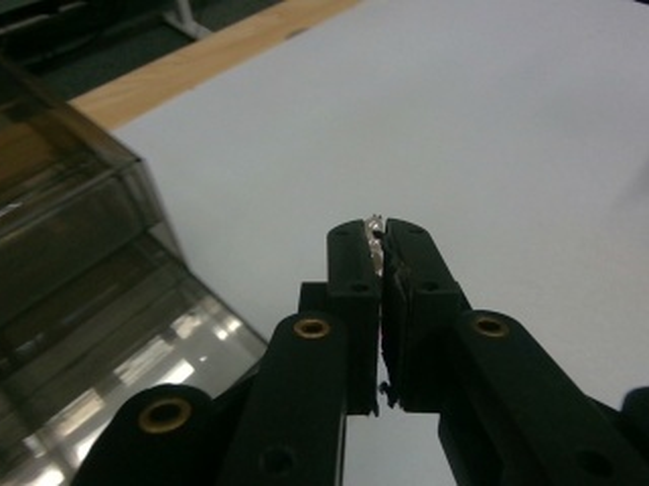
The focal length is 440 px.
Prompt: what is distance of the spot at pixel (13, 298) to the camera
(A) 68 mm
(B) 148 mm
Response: B

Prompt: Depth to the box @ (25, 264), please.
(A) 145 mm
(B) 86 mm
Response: A

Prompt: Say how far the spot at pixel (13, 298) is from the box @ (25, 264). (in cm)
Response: 1.4 cm.

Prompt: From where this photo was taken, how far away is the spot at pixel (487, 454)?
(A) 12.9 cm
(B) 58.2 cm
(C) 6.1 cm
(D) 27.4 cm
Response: C

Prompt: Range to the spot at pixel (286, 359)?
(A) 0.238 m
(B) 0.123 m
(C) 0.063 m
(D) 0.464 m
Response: C

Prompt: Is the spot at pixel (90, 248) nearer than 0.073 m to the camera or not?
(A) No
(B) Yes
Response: A

